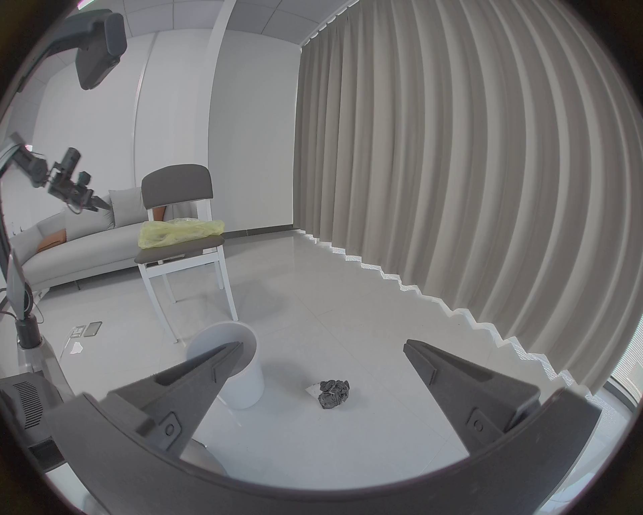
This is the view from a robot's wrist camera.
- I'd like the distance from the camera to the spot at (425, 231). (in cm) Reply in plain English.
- That's 101.4 cm.
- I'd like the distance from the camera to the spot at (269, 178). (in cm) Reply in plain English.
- That's 214.6 cm.
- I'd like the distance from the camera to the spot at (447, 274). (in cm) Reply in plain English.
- That's 93.0 cm.
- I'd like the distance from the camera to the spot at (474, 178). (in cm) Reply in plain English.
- That's 67.3 cm.
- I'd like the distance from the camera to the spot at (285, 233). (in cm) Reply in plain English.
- That's 247.0 cm.
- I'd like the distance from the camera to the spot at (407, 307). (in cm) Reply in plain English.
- That's 97.9 cm.
